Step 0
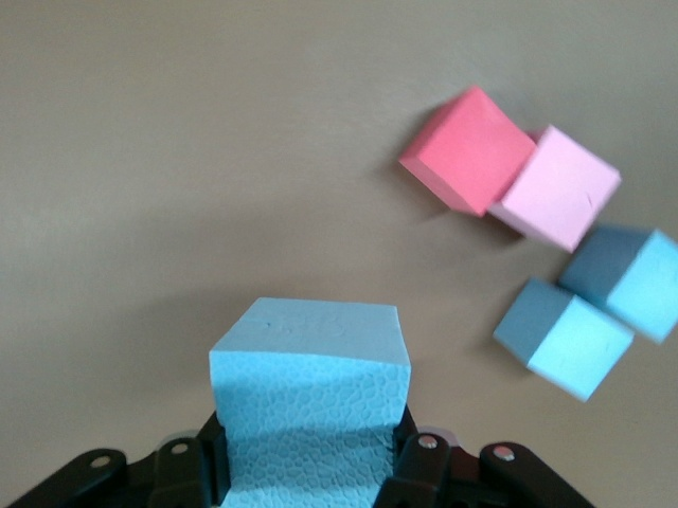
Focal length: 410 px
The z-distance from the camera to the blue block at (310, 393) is 5 inches.
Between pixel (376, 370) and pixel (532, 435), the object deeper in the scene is pixel (532, 435).
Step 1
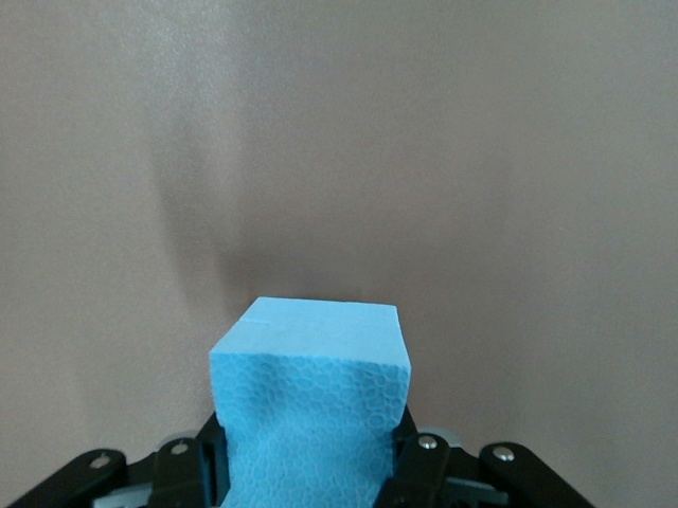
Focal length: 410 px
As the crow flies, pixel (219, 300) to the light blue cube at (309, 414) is 3 inches.
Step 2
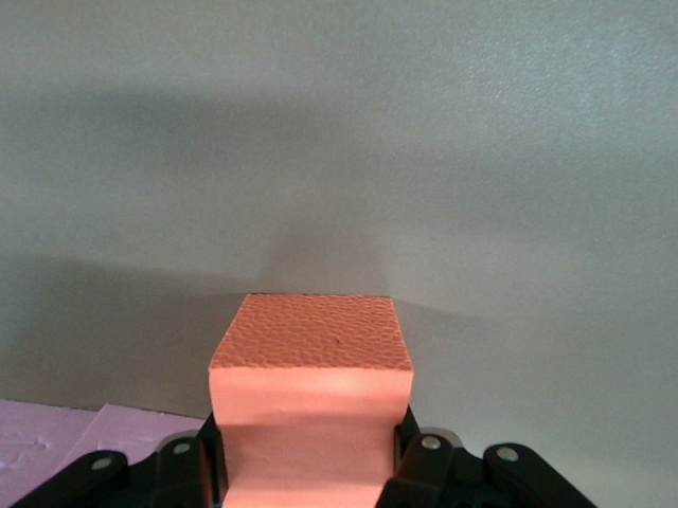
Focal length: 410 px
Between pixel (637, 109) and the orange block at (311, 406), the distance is 6 inches.
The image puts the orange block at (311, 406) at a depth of 5 inches.
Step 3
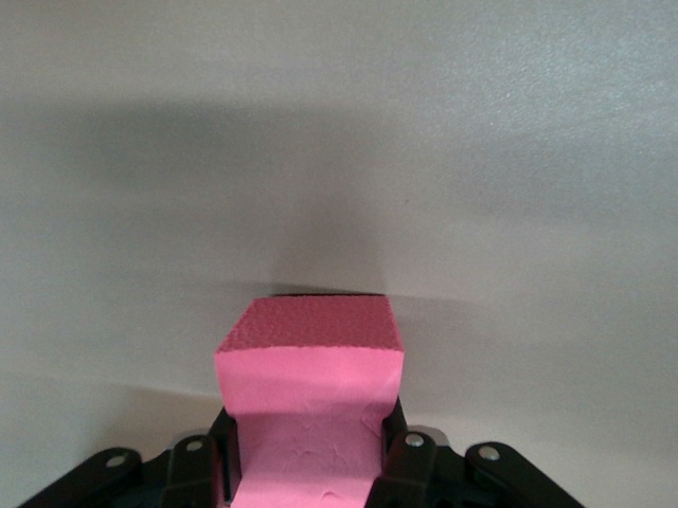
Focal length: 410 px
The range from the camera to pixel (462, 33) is 6 inches.
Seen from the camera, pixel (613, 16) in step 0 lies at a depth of 12 inches.
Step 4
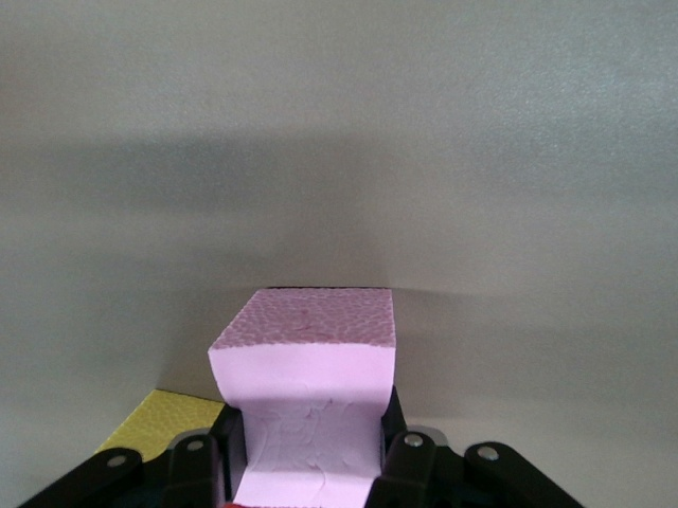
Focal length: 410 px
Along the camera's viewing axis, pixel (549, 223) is 6 inches out.
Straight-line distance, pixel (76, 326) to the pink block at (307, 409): 6 inches.
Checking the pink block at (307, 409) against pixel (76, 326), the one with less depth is the pink block at (307, 409).
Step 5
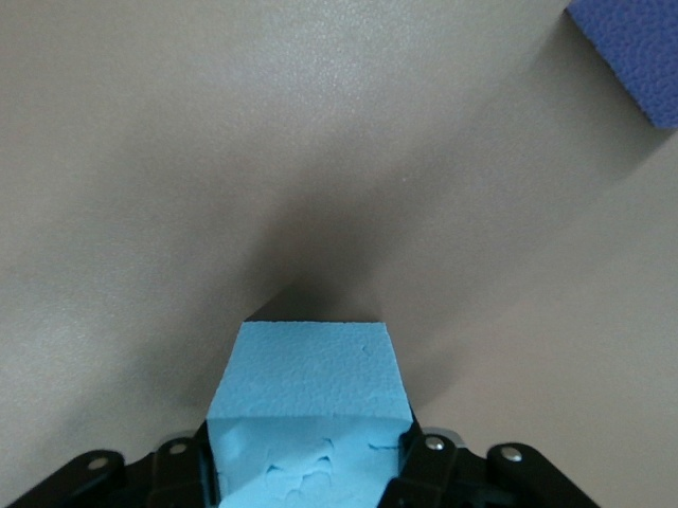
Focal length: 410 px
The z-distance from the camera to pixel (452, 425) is 8 inches.
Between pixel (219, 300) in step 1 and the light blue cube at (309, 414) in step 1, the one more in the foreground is the light blue cube at (309, 414) in step 1.
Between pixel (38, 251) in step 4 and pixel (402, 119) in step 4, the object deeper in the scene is pixel (38, 251) in step 4.
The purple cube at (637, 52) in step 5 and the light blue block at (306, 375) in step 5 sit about 6 inches from each other.
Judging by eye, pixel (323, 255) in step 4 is 7 inches from the camera.
